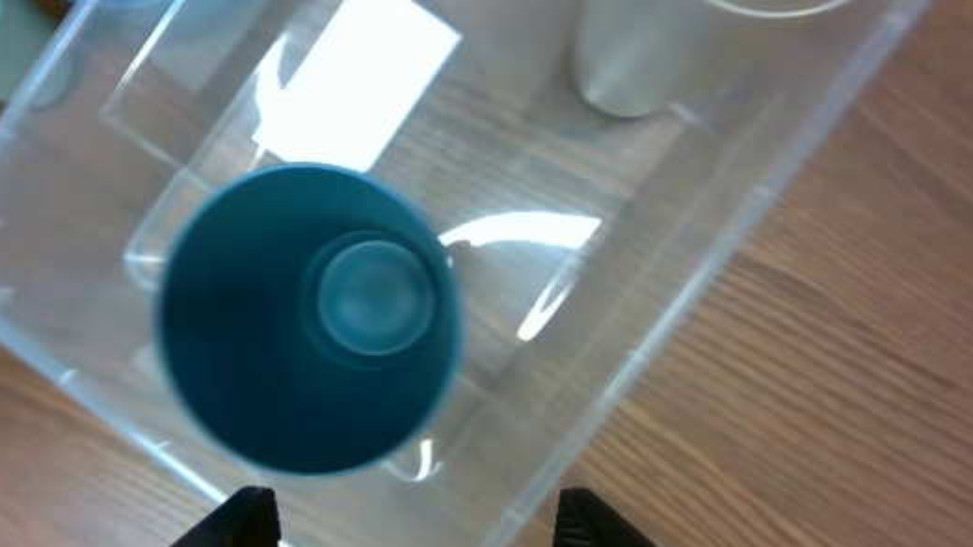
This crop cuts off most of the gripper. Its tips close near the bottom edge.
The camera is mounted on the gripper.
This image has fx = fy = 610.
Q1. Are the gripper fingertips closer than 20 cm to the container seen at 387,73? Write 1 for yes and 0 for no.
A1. 0

